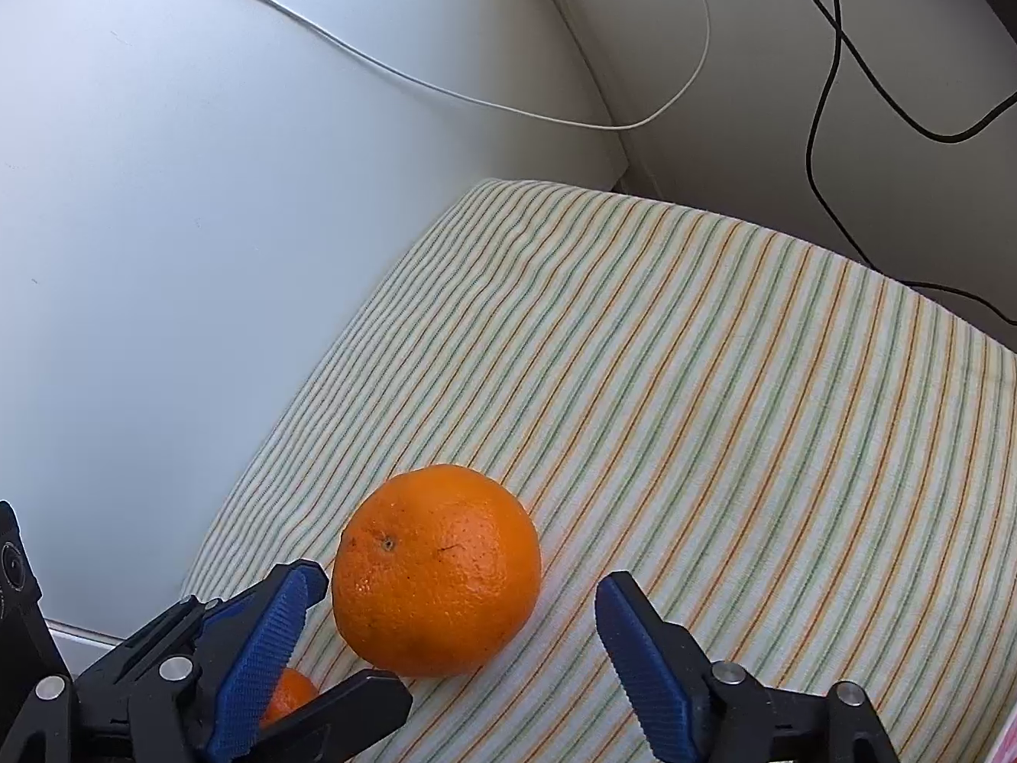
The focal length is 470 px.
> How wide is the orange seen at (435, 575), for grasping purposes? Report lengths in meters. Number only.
0.061
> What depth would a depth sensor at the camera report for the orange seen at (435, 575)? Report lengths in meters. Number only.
0.122
